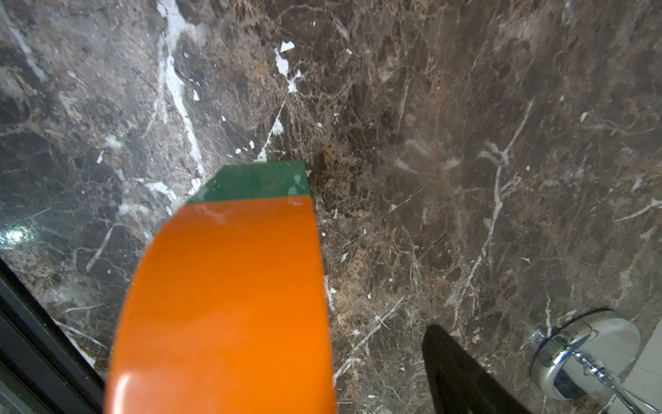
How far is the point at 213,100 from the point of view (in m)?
0.15

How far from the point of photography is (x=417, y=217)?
20.7 centimetres

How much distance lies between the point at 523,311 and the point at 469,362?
295mm

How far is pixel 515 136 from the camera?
19.4 cm

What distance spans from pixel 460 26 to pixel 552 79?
9.2 centimetres

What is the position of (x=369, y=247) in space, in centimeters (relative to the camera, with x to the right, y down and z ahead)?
(3.5, 3.5, 21.0)

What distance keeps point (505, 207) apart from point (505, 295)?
0.11 m

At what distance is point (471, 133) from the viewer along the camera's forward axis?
0.19 meters

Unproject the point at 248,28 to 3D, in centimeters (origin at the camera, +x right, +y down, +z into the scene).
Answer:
(-4.9, -9.9, 13.8)

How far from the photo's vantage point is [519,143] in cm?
19.7

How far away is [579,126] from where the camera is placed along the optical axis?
0.20 metres

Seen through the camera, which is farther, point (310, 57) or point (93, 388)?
point (93, 388)

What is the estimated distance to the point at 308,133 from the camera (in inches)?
6.53

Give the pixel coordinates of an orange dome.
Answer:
[221,304]

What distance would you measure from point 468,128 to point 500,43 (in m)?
0.06

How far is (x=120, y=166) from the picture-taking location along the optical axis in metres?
0.15

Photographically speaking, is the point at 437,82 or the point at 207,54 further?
the point at 437,82
